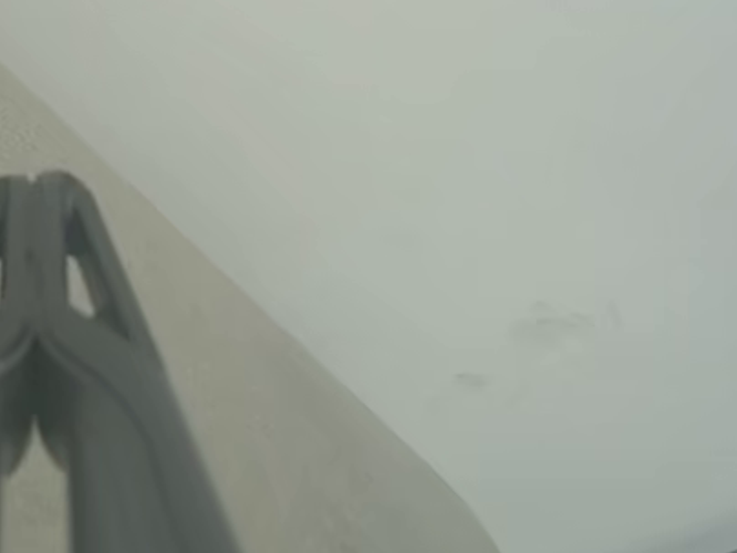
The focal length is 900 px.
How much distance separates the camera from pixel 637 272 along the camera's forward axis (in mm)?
929

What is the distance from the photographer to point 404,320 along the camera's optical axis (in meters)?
0.90

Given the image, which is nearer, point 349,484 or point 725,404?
point 349,484

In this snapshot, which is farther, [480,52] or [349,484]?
[480,52]

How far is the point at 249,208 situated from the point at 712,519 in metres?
0.74

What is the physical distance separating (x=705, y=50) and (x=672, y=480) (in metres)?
0.56

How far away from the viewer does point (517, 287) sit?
0.91 meters

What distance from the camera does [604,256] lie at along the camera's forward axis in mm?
906

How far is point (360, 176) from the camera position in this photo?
0.78 m

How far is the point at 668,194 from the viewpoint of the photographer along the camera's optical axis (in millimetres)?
870

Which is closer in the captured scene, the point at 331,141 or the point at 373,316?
the point at 331,141

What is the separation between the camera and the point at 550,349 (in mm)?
976

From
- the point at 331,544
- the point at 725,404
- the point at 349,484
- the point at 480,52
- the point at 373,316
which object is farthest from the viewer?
the point at 725,404

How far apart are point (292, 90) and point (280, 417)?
0.32 meters

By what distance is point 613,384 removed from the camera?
1.03 meters

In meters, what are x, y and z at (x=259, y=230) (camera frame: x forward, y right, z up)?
(0.786, -0.089, 0.039)

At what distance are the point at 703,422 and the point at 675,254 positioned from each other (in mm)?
260

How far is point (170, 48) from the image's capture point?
2.124 feet

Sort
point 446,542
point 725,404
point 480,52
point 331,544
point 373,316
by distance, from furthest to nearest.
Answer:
point 725,404 > point 373,316 > point 480,52 > point 446,542 > point 331,544

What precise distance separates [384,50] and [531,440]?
52.4 cm

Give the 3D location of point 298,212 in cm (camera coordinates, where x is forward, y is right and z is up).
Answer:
(78.5, -5.6, 5.4)

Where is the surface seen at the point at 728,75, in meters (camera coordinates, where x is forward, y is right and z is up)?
(0.800, 0.273, 0.161)

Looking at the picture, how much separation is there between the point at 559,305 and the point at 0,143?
2.193 ft
